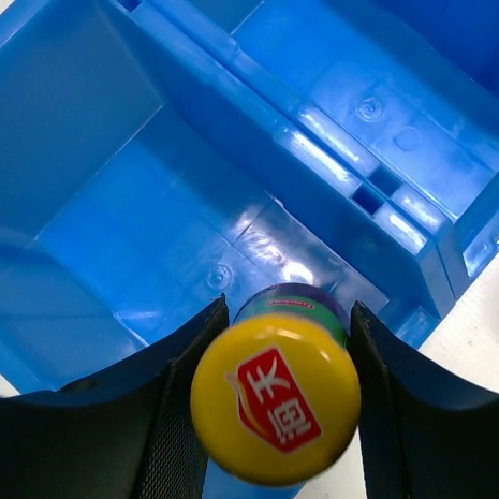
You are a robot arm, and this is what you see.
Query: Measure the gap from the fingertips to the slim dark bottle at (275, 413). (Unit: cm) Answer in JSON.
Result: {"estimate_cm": 6.4}
